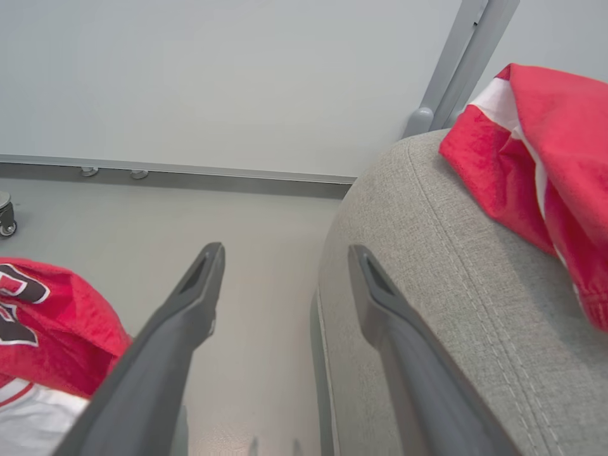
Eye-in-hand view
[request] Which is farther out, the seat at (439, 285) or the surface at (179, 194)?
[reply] the surface at (179, 194)
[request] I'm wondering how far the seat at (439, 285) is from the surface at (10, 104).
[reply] 70.8cm
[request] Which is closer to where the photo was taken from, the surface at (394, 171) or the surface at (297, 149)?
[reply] the surface at (394, 171)
